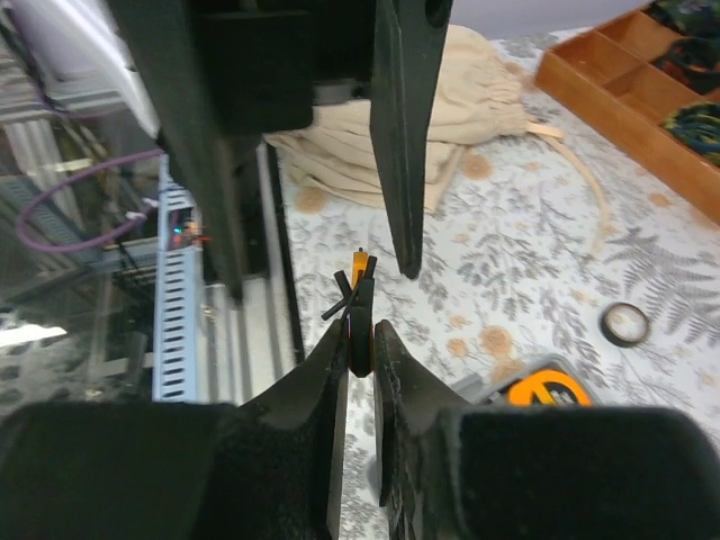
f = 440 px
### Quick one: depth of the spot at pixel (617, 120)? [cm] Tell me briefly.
Approximately 52.5 centimetres.

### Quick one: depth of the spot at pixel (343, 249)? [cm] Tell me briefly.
Approximately 47.4 centimetres.

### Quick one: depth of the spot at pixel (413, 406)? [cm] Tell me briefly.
Approximately 7.6 centimetres.

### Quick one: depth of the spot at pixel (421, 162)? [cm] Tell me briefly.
Approximately 13.6 centimetres.

